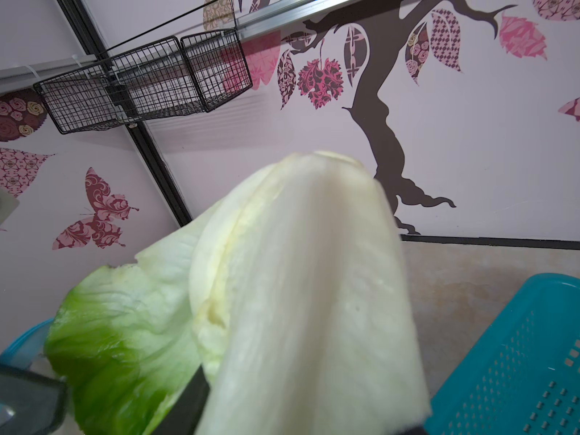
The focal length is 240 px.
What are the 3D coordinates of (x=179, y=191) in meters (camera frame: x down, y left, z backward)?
(-0.074, 0.332, -0.724)

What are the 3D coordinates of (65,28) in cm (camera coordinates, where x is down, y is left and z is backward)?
(-37.1, 46.9, -48.4)

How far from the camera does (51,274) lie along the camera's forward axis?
48.9cm

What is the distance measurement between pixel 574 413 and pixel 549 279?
128mm

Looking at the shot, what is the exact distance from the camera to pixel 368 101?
436 mm

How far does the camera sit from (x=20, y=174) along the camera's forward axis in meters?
0.44

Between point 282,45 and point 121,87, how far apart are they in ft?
1.31

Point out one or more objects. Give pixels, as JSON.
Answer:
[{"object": "teal mesh basket", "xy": [551, 358]}, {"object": "cabbage", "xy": [306, 282]}]

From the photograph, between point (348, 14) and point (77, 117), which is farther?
point (77, 117)

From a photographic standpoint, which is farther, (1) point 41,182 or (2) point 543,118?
(1) point 41,182

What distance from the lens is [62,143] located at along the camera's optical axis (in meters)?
0.49

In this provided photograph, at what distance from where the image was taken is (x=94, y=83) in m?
0.51

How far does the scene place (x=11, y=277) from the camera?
0.44 m

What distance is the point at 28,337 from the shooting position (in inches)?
4.80

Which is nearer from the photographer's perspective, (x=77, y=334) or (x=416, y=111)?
(x=77, y=334)

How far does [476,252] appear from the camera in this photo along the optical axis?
0.45m

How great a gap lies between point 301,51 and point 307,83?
0.165 feet

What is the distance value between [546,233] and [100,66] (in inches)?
37.28
